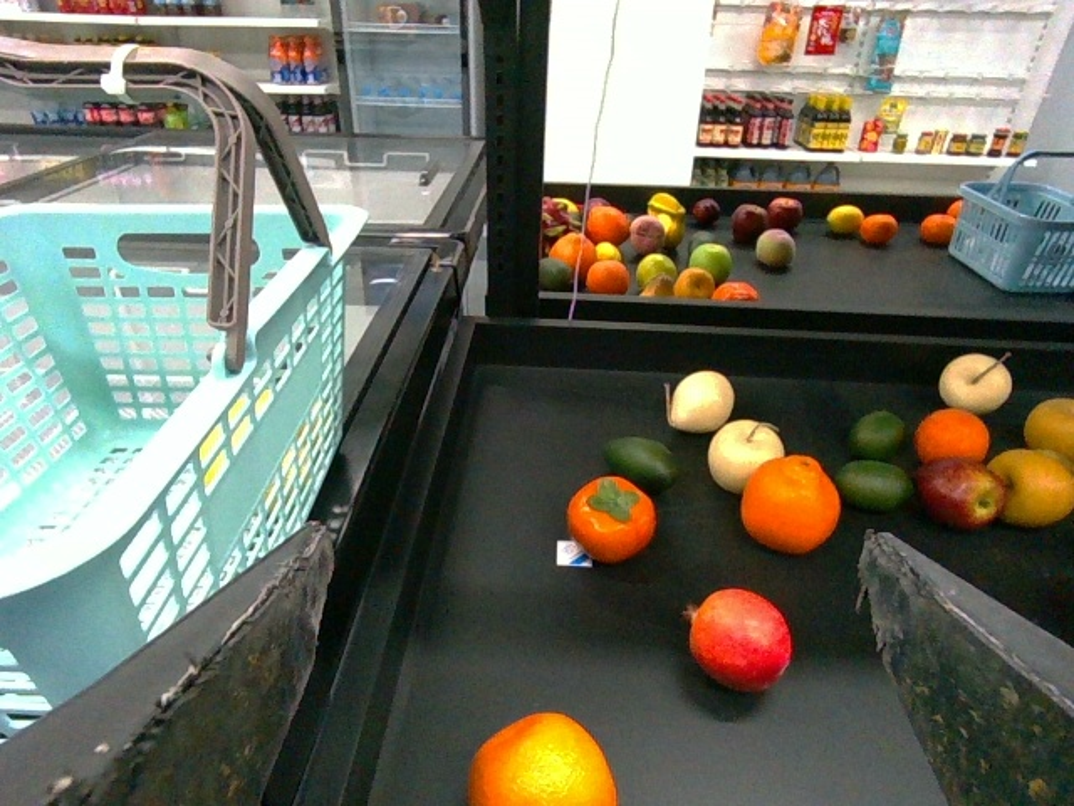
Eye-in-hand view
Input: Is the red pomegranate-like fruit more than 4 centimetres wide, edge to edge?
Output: yes
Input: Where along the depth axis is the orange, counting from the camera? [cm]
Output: 42.2 centimetres
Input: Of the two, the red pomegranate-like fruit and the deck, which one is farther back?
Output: the deck
